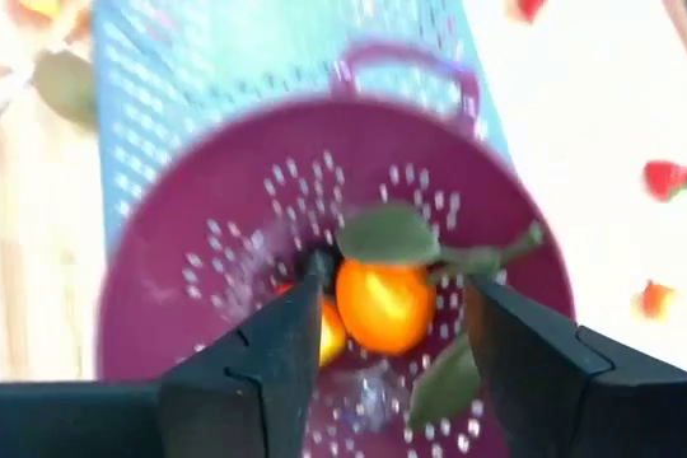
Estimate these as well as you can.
Q: If a finger tracing straight across the picture must touch the small orange fruit at (386, 294) before the purple colander, does it start from the left or right?
a) right
b) left
A: a
Q: For someone facing the lens head-on, which arm, left or right, would have to reach across their body to touch the red strawberry at (668, 177)?
a) left
b) right
A: b
Q: To start with the rightmost of the two items in the image, which should the arm pick up, the purple colander or the small orange fruit at (386, 294)?
a) the purple colander
b) the small orange fruit
A: b
Q: Seen from the camera, does reaching the red strawberry at (668, 177) from its left put the hand between the green leaf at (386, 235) and the red strawberry at (668, 177)?
a) no
b) yes
A: b
Q: Reading the image line by line, starting at the top like a page of text, which of the purple colander or the red strawberry at (668, 177) comes earlier?
a) the red strawberry
b) the purple colander
A: a
